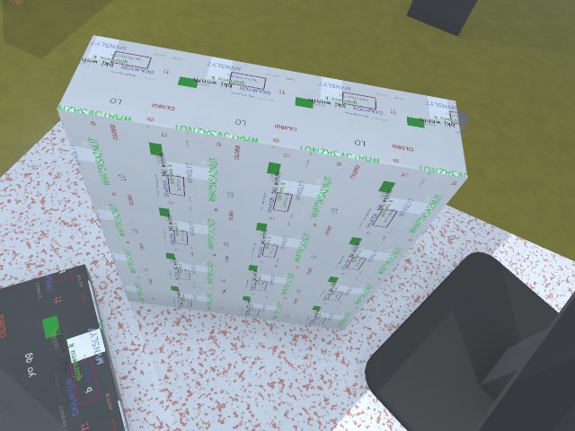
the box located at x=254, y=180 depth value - 0.265 m
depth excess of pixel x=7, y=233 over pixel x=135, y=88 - 0.223 m
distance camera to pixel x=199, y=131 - 0.235 m
